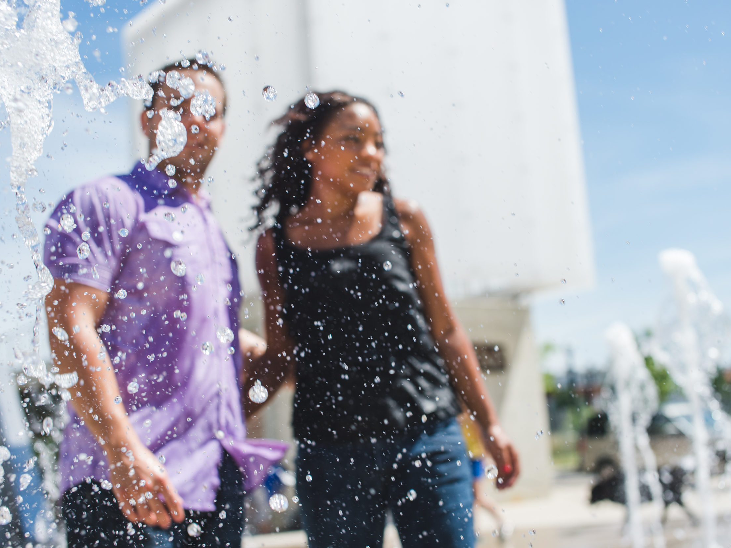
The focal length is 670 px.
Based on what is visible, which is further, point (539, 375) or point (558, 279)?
point (539, 375)

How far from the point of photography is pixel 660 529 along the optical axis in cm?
502

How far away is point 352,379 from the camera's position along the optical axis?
1.39m

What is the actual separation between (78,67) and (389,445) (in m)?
1.26

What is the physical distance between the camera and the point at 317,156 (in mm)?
1559

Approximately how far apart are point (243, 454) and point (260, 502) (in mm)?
461

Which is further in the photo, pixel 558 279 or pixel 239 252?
pixel 558 279

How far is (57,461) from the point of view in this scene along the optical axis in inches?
52.4

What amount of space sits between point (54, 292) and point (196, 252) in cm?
28

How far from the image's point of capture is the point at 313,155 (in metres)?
1.56

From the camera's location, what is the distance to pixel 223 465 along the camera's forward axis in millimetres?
1399

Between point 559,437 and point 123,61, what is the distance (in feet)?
40.9

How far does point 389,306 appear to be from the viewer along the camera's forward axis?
142 centimetres

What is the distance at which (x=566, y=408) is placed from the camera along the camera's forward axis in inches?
633

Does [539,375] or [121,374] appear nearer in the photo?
[121,374]

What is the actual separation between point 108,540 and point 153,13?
144cm

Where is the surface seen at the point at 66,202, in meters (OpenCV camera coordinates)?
(-0.59, -0.14, 1.33)

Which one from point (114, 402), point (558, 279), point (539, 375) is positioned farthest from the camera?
point (539, 375)

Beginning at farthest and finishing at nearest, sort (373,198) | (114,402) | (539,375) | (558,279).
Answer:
1. (539,375)
2. (558,279)
3. (373,198)
4. (114,402)

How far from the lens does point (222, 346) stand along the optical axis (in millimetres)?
1422

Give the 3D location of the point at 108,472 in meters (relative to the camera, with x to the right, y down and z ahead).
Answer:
(-0.49, 0.38, 1.26)

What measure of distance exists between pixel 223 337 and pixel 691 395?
16.6 feet

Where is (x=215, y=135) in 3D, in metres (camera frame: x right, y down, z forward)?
(-0.35, -0.32, 1.53)
